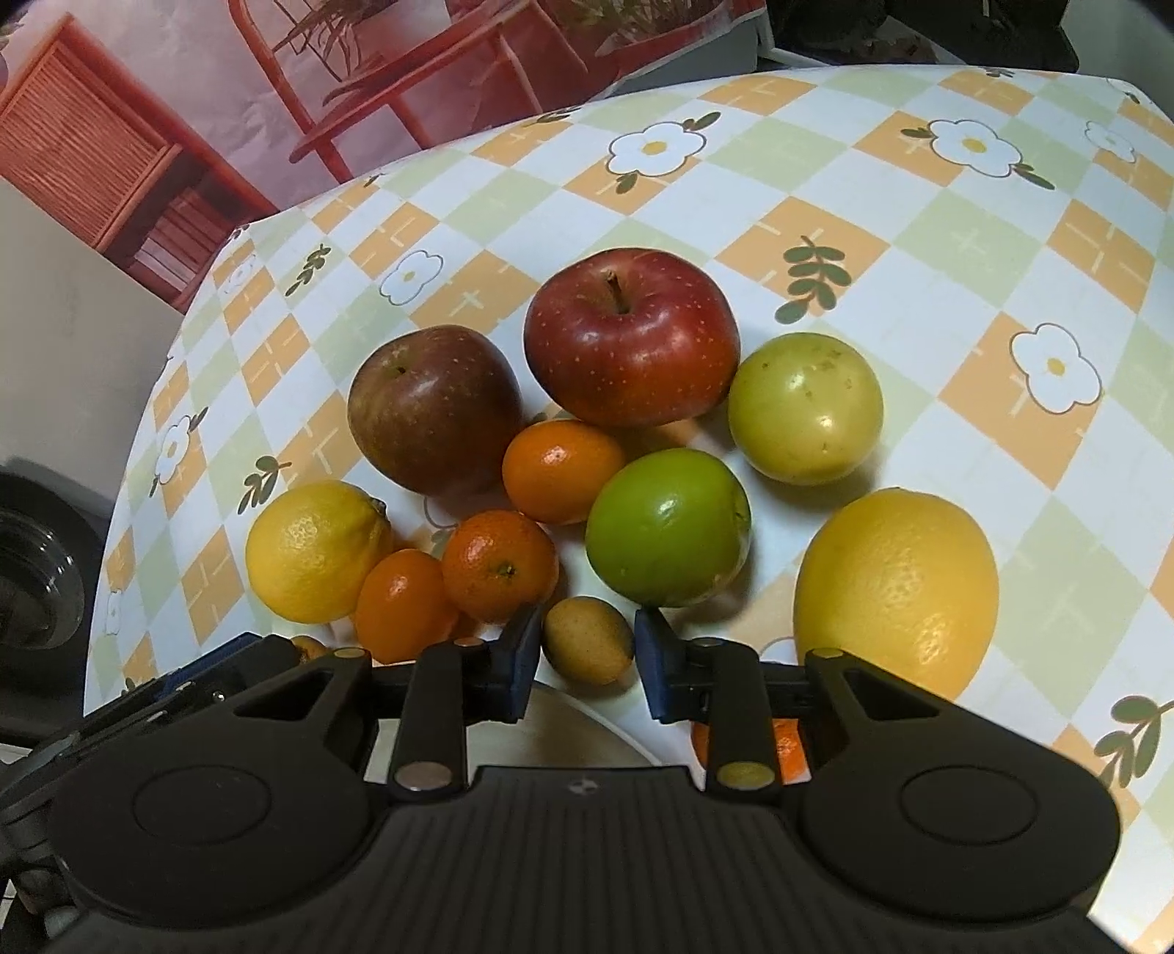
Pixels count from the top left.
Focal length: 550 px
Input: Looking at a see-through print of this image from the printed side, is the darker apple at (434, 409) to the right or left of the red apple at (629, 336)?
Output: Left.
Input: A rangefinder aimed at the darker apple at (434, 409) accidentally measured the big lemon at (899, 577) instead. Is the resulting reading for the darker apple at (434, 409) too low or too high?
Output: Too low.
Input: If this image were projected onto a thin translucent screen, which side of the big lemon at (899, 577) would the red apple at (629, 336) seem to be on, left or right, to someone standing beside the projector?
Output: Left.
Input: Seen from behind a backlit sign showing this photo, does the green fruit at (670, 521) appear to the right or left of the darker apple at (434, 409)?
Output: Left.
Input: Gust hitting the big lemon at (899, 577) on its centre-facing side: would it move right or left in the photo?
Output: Right.
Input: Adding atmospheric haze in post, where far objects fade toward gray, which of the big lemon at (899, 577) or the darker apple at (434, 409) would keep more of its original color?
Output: The big lemon.
